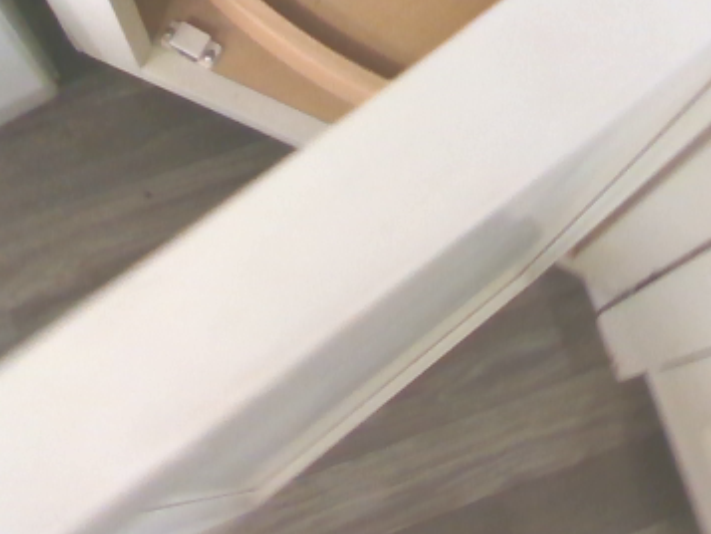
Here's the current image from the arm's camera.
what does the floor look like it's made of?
wood or wood-look planks
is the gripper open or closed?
can't tell, no gripper in view
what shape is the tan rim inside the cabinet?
it's curved, like part of a circle.
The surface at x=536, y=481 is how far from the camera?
Somewhere near 91.2 centimetres.
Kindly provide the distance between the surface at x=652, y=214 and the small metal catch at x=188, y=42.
34.1 centimetres
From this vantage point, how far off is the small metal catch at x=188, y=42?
Its depth is about 85.0 centimetres.
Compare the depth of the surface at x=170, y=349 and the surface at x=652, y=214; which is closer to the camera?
The surface at x=170, y=349, I think.
